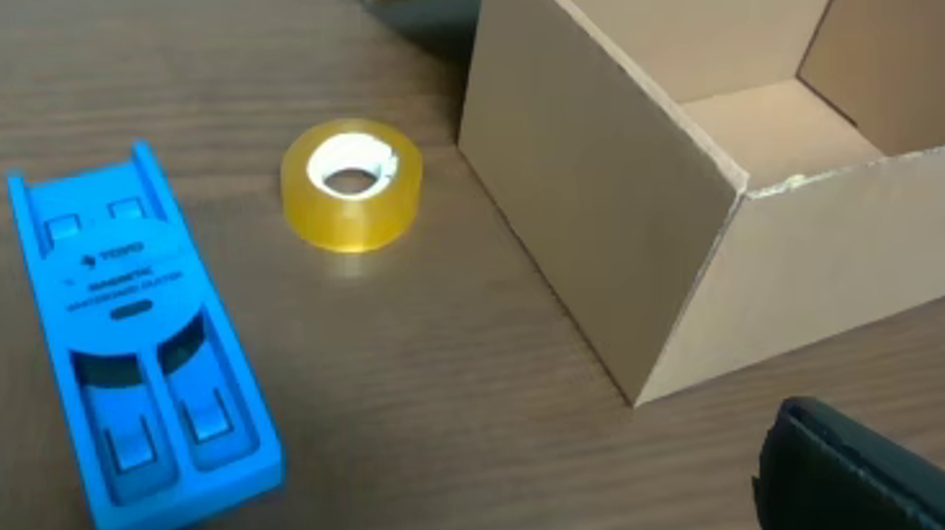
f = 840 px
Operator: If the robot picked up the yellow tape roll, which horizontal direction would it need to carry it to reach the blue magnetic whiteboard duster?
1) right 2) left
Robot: 2)
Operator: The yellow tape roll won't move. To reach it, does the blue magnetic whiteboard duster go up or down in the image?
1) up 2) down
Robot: 1)
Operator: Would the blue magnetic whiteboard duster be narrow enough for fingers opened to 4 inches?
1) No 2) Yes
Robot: 2)
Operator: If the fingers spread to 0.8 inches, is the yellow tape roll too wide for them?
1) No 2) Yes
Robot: 2)
